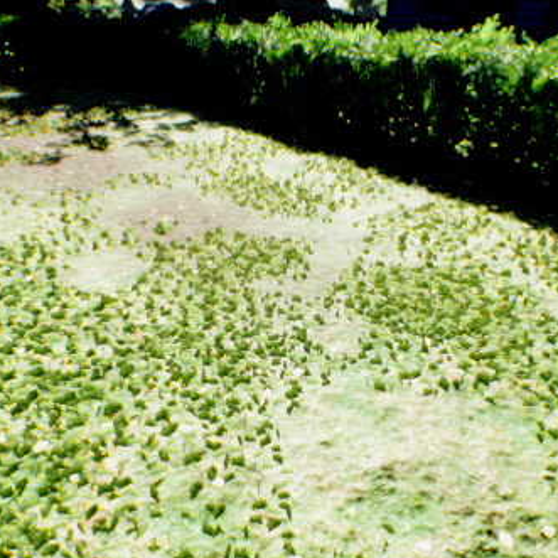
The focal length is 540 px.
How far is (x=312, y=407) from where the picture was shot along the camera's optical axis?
4.19m

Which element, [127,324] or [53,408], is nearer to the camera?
[53,408]

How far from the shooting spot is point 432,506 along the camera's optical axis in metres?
3.40

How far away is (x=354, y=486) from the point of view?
3.49 metres

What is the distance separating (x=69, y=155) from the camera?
40.0 feet

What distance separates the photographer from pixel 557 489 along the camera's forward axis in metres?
3.66

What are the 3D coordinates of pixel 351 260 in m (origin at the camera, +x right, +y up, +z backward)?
(0.93, 0.20, -6.81)

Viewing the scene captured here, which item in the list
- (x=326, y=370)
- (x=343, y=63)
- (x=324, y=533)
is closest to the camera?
(x=324, y=533)

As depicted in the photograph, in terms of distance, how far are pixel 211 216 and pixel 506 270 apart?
4286 mm

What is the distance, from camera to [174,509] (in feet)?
10.7

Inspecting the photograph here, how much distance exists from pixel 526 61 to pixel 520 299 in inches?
201

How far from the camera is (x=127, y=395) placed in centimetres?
431

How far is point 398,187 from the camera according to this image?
982 centimetres

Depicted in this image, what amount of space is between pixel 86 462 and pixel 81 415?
51 centimetres

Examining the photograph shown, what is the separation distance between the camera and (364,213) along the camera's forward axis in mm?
8495

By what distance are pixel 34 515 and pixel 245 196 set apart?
22.3 ft

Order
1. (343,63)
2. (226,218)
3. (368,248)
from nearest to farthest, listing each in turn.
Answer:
1. (368,248)
2. (226,218)
3. (343,63)

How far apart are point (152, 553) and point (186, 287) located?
345 cm

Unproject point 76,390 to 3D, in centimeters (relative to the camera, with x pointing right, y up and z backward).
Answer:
(-162, -92, -438)

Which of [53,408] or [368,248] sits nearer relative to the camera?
[53,408]

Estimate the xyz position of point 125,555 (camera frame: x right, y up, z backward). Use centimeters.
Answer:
(-87, -159, -298)

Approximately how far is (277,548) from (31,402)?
7.52 ft

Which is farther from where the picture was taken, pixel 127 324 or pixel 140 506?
pixel 127 324
